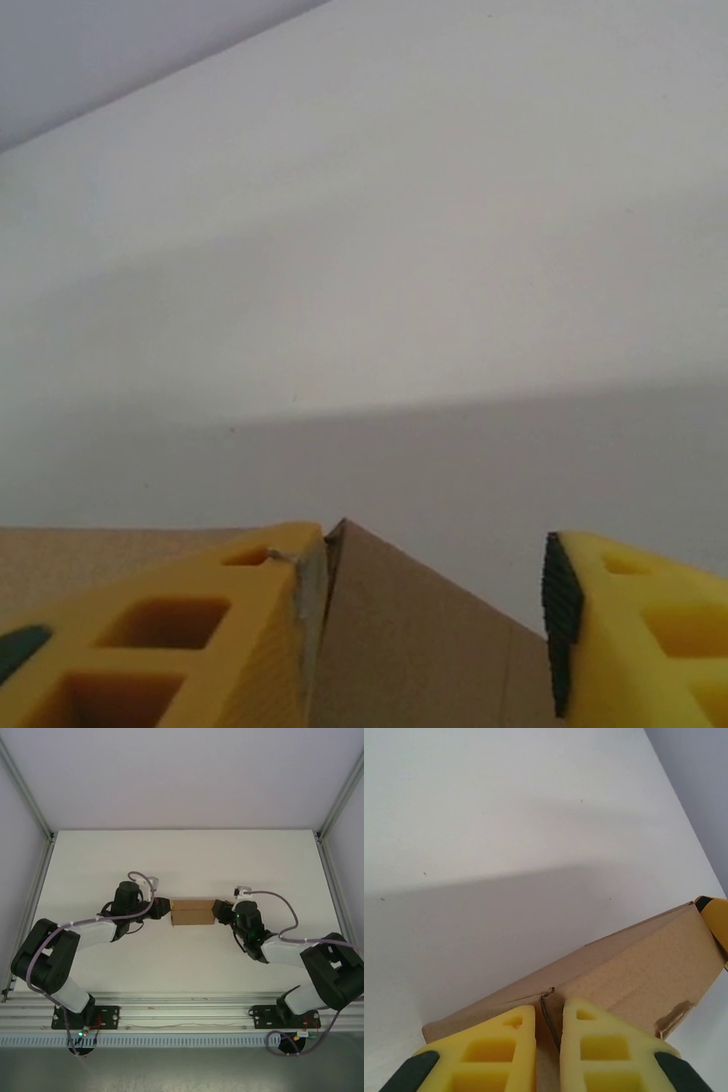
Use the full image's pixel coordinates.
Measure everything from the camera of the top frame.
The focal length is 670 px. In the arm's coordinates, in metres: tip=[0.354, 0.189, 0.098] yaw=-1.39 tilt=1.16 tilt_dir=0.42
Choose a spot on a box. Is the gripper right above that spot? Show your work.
Box: pixel (415, 643)
Where the gripper would land: (624, 670)
Offset right in the image ≈ -0.026 m
Offset up in the image ≈ -0.001 m
Image right, in the arm's axes = (cos(yaw), sin(yaw)) = (cos(-1.39), sin(-1.39)) = (0.180, -0.984)
Image up, in the arm's axes = (-sin(yaw), cos(yaw)) = (0.984, 0.180)
Move = offset right × image right + offset up × image up = -0.026 × (0.180, -0.984) + (-0.001) × (0.984, 0.180) = (-0.006, 0.025) m
New position = tip + move = (0.354, 0.189) + (-0.006, 0.025) = (0.348, 0.214) m
Distance to move = √((-0.006)² + 0.025²) = 0.026 m
Lined up (within 0.02 m)? 0.026 ≥ 0.02, so no
